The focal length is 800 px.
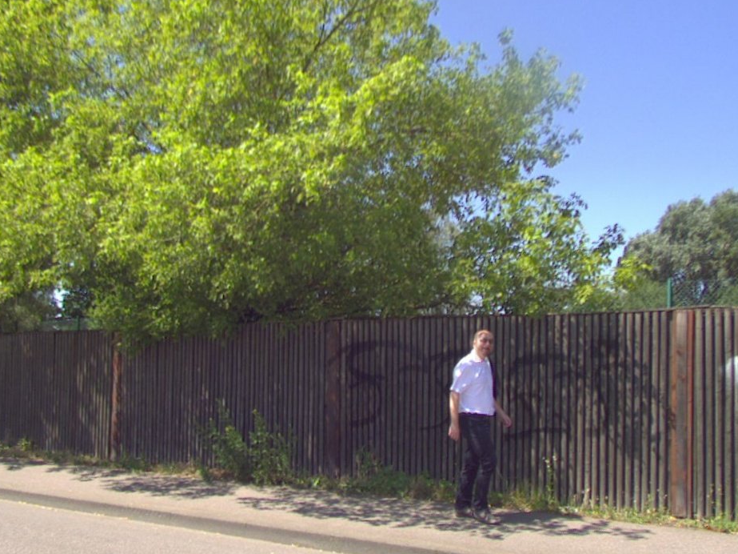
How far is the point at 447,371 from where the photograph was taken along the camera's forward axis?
25.8 feet

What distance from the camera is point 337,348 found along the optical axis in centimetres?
1015

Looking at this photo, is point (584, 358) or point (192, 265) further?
point (192, 265)

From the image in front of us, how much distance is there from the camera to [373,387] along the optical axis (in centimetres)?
989

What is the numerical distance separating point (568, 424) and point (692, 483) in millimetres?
1259

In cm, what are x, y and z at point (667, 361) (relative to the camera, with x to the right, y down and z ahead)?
(294, 83, 838)

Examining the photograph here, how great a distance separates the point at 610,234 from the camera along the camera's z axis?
1014 cm

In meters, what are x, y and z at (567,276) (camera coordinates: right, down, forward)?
(2.06, 0.01, 8.80)

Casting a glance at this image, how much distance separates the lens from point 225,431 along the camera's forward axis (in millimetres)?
10744

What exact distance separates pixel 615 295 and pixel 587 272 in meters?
1.30

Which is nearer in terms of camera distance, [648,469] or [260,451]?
[648,469]

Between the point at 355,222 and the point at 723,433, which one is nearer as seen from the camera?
the point at 723,433

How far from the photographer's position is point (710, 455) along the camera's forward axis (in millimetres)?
8069

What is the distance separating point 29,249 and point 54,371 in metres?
4.22

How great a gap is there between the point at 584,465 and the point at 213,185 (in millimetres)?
4844

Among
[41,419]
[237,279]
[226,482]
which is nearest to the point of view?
[237,279]

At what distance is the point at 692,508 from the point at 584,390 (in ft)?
4.87

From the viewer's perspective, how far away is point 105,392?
12080mm

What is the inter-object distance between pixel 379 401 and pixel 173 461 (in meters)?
3.46

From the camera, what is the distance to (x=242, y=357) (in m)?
10.9

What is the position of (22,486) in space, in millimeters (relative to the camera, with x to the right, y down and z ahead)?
(-4481, 2616, 9685)

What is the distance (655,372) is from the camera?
8.43m

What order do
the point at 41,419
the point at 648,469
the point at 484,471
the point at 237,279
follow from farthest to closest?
the point at 41,419, the point at 237,279, the point at 648,469, the point at 484,471
